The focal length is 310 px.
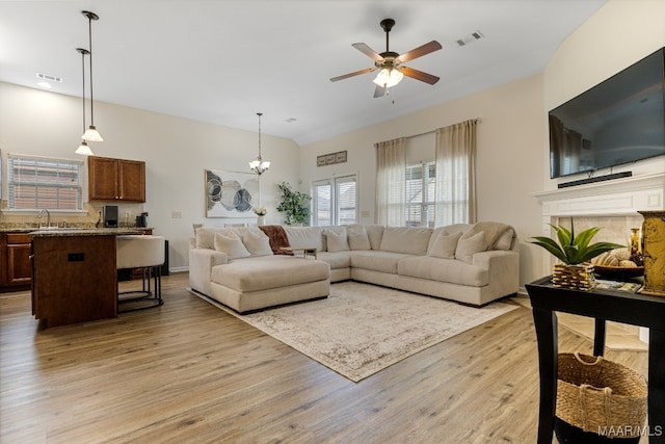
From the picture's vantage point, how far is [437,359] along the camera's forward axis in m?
2.34

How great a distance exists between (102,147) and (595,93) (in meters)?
7.20

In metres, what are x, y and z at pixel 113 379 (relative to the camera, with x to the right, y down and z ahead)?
(-1.42, 1.02, 2.04)

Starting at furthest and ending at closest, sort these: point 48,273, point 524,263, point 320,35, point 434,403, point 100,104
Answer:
point 100,104
point 524,263
point 320,35
point 48,273
point 434,403

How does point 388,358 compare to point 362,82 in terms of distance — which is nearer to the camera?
point 388,358

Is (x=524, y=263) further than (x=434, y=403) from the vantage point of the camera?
Yes

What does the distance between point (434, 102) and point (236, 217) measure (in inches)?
189

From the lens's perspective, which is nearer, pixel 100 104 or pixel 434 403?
pixel 434 403

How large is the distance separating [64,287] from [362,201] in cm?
510

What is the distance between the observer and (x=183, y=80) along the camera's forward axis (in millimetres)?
4812

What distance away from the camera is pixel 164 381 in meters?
2.02

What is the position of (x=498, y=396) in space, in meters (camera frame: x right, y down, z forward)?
(0.97, 1.02, 1.84)

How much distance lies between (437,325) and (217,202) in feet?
18.0

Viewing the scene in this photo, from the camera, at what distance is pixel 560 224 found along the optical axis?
3906 mm

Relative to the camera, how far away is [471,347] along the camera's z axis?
8.39 ft

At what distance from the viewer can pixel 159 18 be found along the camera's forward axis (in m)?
3.31

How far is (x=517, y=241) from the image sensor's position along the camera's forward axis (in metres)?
4.39

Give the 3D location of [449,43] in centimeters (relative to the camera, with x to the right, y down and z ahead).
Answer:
(141, -216, 380)

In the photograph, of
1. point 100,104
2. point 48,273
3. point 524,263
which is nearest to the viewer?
point 48,273

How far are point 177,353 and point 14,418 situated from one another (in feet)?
3.05

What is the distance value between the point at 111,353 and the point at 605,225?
4.68 m

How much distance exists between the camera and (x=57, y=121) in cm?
525

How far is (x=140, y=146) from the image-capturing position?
6.00 metres
